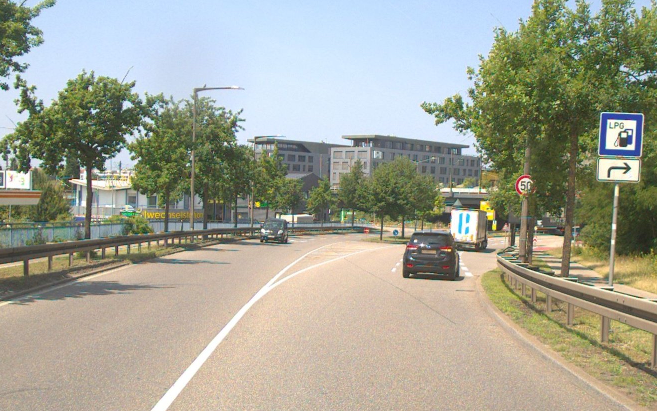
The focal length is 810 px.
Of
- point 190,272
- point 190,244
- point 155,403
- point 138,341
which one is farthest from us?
point 190,244

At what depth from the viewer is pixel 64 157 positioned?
2568 cm

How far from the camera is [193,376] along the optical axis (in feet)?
27.1

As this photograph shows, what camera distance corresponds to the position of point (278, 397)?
721 cm

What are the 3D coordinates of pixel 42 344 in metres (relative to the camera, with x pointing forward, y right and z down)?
(10.06, -3.58, 1.65)

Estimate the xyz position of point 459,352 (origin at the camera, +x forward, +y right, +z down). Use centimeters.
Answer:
(1036, 169, 181)

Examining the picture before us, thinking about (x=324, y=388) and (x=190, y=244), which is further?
(x=190, y=244)

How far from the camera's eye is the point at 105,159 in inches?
1108

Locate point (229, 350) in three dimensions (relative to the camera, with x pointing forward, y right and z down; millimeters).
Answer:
(9992, -1237, 1718)

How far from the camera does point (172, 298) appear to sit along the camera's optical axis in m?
16.2

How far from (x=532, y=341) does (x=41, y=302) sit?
8.90 metres

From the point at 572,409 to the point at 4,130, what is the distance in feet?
74.5

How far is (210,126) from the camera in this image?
171ft

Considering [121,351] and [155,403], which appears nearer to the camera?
[155,403]

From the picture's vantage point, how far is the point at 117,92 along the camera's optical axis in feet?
88.0

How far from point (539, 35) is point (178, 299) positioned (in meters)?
8.64

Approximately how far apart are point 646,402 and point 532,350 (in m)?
3.78

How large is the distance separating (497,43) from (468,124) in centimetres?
1202

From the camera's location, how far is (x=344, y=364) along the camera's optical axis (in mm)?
9172

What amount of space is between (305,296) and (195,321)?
17.8 ft

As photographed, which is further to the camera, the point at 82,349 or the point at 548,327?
the point at 548,327

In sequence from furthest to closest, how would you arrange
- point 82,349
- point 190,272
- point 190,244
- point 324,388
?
point 190,244 > point 190,272 > point 82,349 > point 324,388

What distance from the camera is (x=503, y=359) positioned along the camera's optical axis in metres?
9.88
